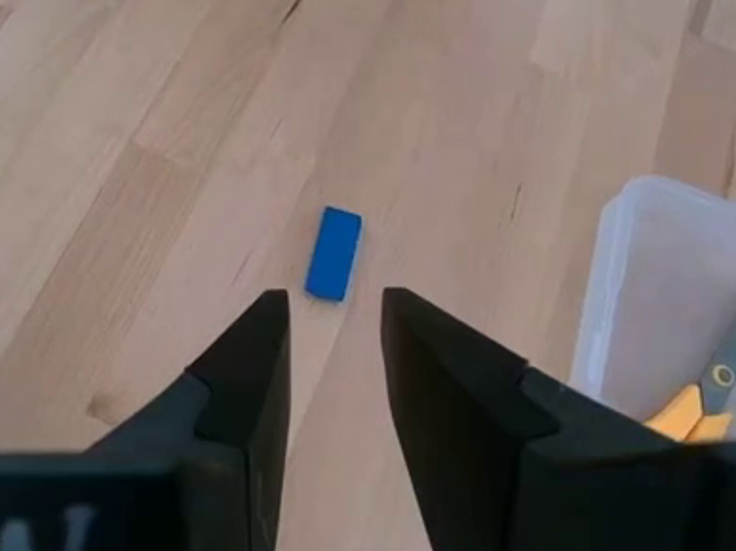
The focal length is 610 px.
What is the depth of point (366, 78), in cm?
36.3
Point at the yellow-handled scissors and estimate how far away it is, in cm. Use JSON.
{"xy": [693, 418], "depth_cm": 31.3}
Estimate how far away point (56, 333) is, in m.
0.291
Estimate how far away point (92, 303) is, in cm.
29.8
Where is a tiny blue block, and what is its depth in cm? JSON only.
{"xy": [333, 255], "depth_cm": 32.0}
